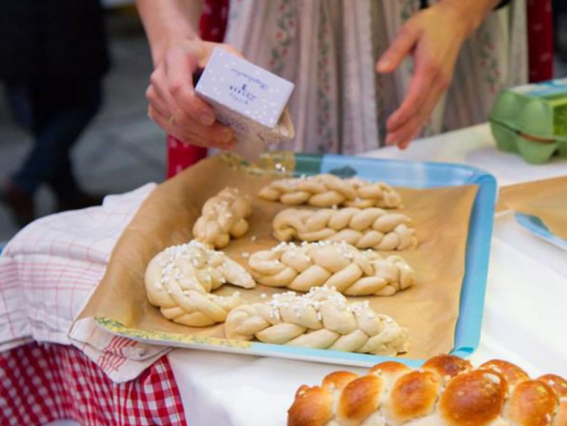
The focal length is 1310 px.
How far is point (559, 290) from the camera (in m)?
1.22
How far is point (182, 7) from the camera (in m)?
1.46
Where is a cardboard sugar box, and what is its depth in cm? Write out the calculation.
Location: (248, 102)
Edges: (210, 57), (279, 140)
Size in pixels = sqrt((279 - 210)^2 + (140 - 57)^2) = 108 px
True size ≈ 10.1 cm
Depth = focal length * true size / size in pixels = 1310 * 10.1 / 108 = 122.5 cm
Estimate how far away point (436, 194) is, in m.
1.42
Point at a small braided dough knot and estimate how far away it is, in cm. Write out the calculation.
Location: (317, 323)
Edges: (229, 315), (406, 332)
Size in pixels = sqrt((406 - 229)^2 + (332 - 315)^2) = 178 px
True size ≈ 15.5 cm
Depth = focal length * true size / size in pixels = 1310 * 15.5 / 178 = 114.1 cm
